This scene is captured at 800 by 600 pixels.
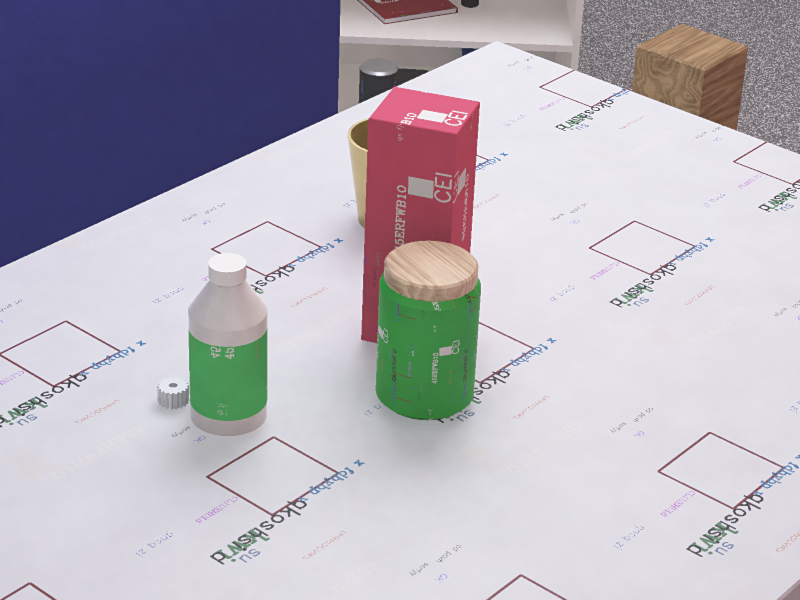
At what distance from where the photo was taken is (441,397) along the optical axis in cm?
161.2

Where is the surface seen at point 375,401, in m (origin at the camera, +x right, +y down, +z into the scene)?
(-0.021, 0.085, 1.650)

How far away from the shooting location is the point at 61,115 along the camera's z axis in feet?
7.094

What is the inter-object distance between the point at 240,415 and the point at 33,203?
2.232 ft

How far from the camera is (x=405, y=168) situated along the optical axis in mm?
1630

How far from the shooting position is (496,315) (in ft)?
5.821

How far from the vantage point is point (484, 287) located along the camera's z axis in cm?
181.6

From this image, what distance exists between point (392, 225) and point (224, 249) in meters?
0.253

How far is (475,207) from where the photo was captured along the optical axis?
1947mm

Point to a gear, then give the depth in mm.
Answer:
(173,393), 1622 mm

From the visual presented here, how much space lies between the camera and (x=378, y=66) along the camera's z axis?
3.360 metres

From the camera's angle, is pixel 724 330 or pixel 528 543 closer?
pixel 528 543

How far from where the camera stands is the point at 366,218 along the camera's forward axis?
166.6cm

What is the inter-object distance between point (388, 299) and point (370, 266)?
4.39 inches

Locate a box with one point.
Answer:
[416,181]

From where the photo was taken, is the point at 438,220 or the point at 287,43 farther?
the point at 287,43

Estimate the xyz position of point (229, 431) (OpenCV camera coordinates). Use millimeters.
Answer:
(-138, 107, 1597)

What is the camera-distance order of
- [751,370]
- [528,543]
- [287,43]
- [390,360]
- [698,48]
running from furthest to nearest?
[698,48]
[287,43]
[751,370]
[390,360]
[528,543]

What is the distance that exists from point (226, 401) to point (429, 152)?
0.861 feet
